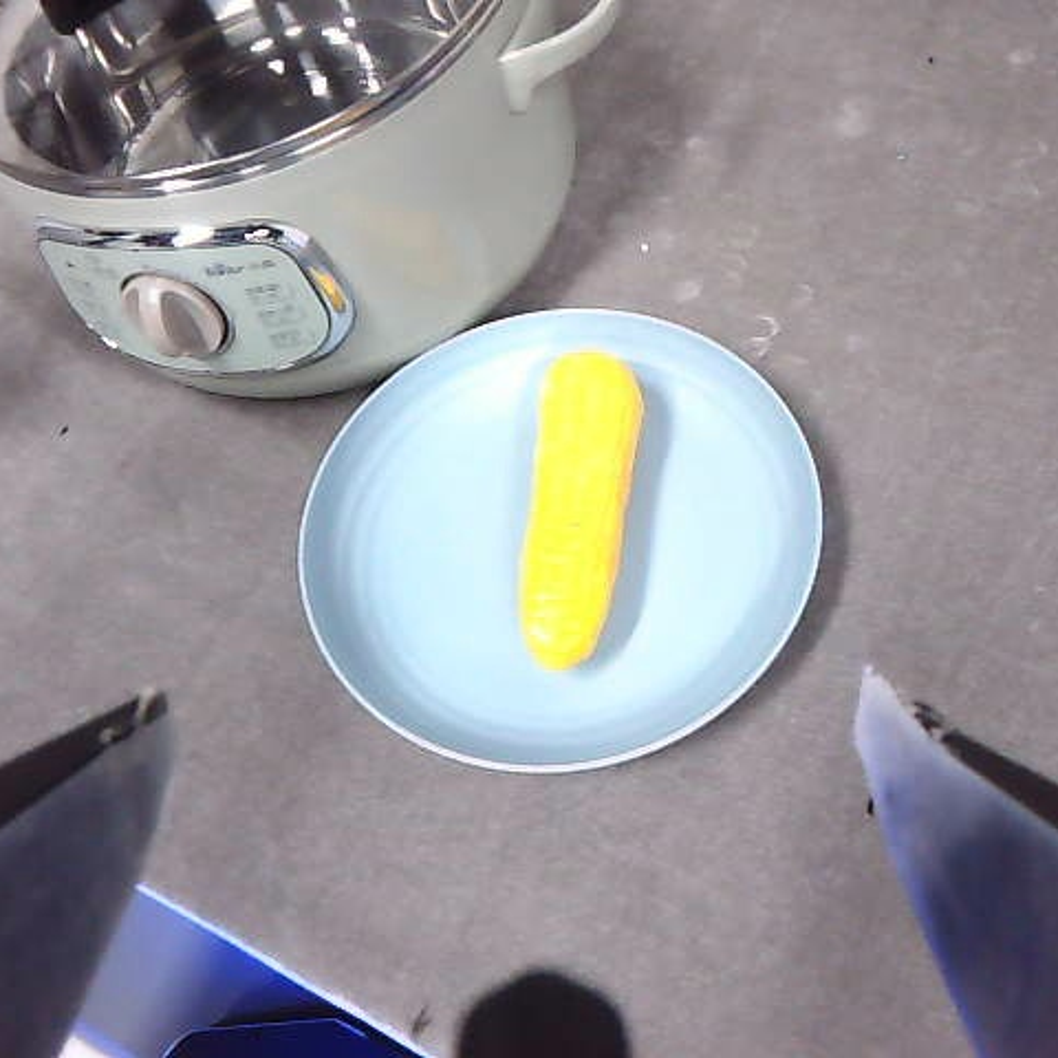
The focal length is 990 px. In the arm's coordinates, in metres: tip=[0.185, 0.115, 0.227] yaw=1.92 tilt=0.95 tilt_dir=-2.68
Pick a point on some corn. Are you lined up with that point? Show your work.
Corn: pixel (580, 508)
Going straight down, the gripper lands at: (623, 976)
Error right in the picture ≈ -0.006 m
Error up in the picture ≈ 0.149 m
Picture right, in the arm's axes = (cos(yaw), sin(yaw)) = (cos(1.92), sin(1.92)) = (-0.342, 0.940)
Picture up, in the arm's axes = (-sin(yaw), cos(yaw)) = (-0.940, -0.342)
Move = error right × picture right + error up × picture up = -0.006 × (-0.342, 0.940) + 0.149 × (-0.940, -0.342) = (-0.138, -0.057) m
Target = tip + move = (0.185, 0.115) + (-0.138, -0.057) = (0.047, 0.058) m
Length of the move = √((-0.138)² + (-0.057)²) = 0.149 m
Lined up (within 0.02 m)? 0.149 ≥ 0.02, so no
